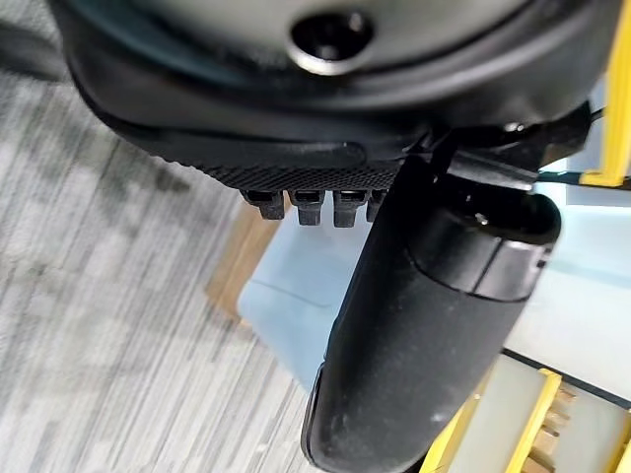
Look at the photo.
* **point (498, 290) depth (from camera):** 61 mm.
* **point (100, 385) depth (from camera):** 664 mm.
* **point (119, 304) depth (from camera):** 632 mm.
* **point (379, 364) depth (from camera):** 72 mm.
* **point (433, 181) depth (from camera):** 61 mm.
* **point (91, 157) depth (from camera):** 519 mm.
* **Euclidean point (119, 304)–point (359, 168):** 723 mm.
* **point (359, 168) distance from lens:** 85 mm.
